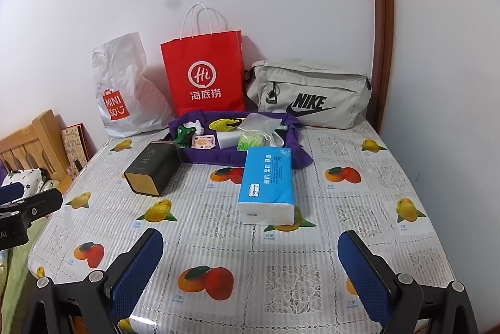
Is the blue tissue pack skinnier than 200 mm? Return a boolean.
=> True
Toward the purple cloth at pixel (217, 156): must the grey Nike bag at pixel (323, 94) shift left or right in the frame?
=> left
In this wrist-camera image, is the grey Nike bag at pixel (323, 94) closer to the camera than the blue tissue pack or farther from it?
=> farther
